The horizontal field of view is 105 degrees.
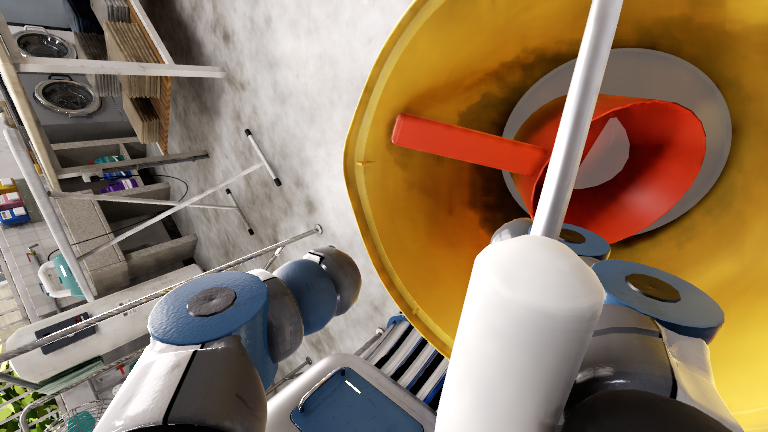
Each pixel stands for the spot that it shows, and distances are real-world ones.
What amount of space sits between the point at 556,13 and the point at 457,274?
0.740 feet

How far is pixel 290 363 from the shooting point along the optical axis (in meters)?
2.374

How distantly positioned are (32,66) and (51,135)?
2379 mm

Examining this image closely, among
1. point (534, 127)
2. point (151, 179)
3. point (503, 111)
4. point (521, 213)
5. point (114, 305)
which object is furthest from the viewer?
point (151, 179)

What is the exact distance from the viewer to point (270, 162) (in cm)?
165.8

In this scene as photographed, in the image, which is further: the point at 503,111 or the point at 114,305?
the point at 114,305

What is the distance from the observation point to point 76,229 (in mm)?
2478

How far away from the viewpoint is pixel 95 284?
2.562m

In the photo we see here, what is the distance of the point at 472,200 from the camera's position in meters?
0.360

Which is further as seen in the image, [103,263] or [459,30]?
[103,263]

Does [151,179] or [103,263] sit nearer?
[103,263]

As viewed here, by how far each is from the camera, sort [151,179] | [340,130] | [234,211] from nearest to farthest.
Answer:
[340,130] < [234,211] < [151,179]

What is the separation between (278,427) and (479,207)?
0.451 m

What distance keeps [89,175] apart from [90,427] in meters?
1.388

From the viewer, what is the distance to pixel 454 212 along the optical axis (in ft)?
1.101

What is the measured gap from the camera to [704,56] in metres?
0.239

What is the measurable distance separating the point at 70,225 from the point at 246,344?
3503mm

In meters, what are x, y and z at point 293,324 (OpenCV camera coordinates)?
(-0.024, 0.029, 0.081)

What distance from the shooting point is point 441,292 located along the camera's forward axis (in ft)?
0.911

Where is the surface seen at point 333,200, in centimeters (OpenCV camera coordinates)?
(-23.4, -7.2, 139.1)

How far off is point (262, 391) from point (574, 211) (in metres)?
0.369

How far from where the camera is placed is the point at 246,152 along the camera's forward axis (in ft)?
5.927

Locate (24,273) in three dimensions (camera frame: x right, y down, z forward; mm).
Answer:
(-3078, 492, 2565)
